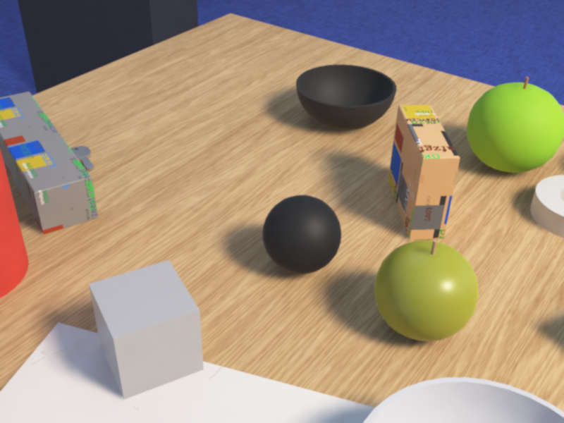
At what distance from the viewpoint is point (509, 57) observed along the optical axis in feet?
8.43

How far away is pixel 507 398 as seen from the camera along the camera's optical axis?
348mm

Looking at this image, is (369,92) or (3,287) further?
(369,92)

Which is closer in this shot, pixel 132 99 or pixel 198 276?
pixel 198 276

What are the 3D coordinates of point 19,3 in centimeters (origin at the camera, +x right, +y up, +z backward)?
(-80.0, 63.5, -205.0)

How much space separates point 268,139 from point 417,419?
1.186 feet

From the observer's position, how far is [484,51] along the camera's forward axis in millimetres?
2615

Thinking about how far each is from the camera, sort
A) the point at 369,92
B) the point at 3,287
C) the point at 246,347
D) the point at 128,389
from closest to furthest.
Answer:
1. the point at 128,389
2. the point at 246,347
3. the point at 3,287
4. the point at 369,92

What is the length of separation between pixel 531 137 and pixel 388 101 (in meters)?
0.14

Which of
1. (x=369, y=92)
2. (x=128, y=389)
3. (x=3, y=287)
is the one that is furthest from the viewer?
(x=369, y=92)

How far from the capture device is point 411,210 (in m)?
0.52

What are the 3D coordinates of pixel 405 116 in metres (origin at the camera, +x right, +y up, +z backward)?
(0.099, 0.076, -0.536)

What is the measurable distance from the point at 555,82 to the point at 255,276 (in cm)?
220.5

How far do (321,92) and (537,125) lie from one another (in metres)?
0.23

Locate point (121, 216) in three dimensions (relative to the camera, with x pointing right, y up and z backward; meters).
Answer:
(-0.130, -0.004, -0.545)

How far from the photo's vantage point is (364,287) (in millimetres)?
481

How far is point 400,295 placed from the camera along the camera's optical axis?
410 millimetres

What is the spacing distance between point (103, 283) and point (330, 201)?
9.07 inches

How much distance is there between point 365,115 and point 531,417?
13.99 inches

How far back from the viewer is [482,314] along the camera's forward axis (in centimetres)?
46.2

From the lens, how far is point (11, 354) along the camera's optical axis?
1.387ft

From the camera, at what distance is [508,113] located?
0.57 m
